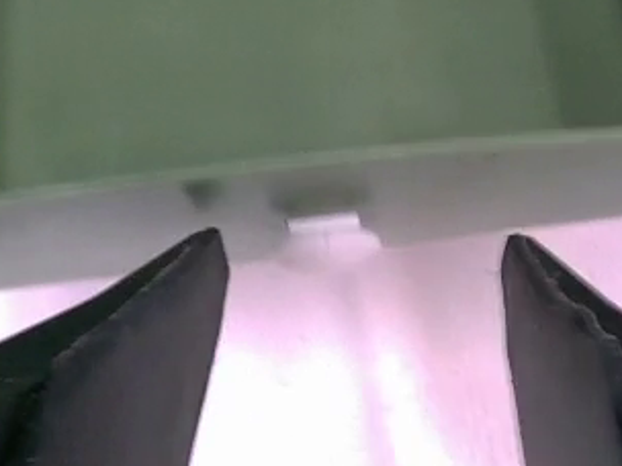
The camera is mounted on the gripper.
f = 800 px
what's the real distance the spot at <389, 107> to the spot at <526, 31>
42 millimetres or so.
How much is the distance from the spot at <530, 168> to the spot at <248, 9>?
Around 93 millimetres.
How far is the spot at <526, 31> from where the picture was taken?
The depth is 197 millimetres.
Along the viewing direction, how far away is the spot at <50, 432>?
Close to 80 millimetres.
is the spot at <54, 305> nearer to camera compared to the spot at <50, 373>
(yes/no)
no
